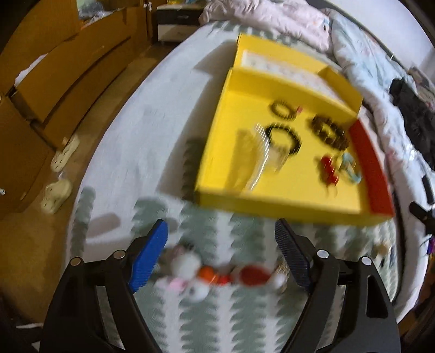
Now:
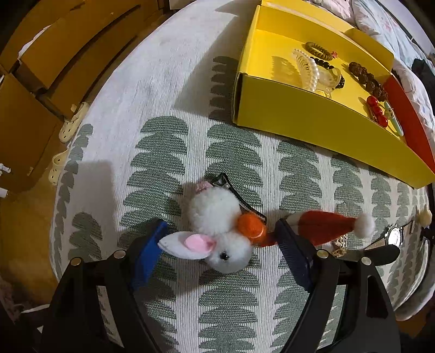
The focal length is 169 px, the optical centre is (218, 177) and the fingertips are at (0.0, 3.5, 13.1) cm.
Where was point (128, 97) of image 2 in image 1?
[121, 174]
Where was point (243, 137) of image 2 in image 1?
[205, 213]
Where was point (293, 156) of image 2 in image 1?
[242, 224]
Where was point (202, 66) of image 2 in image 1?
[177, 148]
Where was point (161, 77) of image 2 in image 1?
[146, 157]
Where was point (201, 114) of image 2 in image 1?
[176, 195]
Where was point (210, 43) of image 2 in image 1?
[186, 118]
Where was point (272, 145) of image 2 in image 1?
[227, 217]
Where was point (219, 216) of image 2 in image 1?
[188, 270]
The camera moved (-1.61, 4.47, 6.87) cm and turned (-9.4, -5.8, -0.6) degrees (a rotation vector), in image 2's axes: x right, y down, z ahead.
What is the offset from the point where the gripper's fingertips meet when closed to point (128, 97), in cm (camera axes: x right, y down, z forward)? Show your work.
Same point in image 1: (121, 174)
Lens distortion: too large to triangulate
Depth by eye ≈ 15.2 cm
Right of the camera ≈ -9.9 cm
Down from the camera ≈ -8.9 cm
From the fingertips = (right, down, depth) - fingertips = (-9.9, -8.9, 15.2) - (0.0, 3.5, 13.1) = (-9.9, -12.4, 2.1) cm
If I closed now, would that point be between the fingertips? no
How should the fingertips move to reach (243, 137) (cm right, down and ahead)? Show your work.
Same point in image 1: (205, 213)
Lens distortion: small
Without the rotation = (205, 213) rotated by (9.4, 5.8, 0.6) degrees = (222, 185)
Parallax in y = 185 - 137 = 48 px
Pixels from centre = 185 - 177 = 8 px
Depth = (focal length * move down - pixels from centre * move ahead) / parallax = (169 * 4.47 - 8 * 6.87) / 48 = (755.43 - 54.96) / 48 = 700.47 / 48 = 14.6 cm
Right of the camera = (x - centre x) * depth / focal length = (243 - 218) * 14.6 / 169 = 2.2 cm
Down from the camera = (y - centre y) * depth / focal length = (137 - 177) * 14.6 / 169 = -3.5 cm
From the fingertips = (right, down, depth) - fingertips = (2.2, -3.5, 14.6) - (0.0, 3.5, 13.1) = (2.2, -7.0, 1.5) cm
If I closed now, would that point be between the fingertips? no
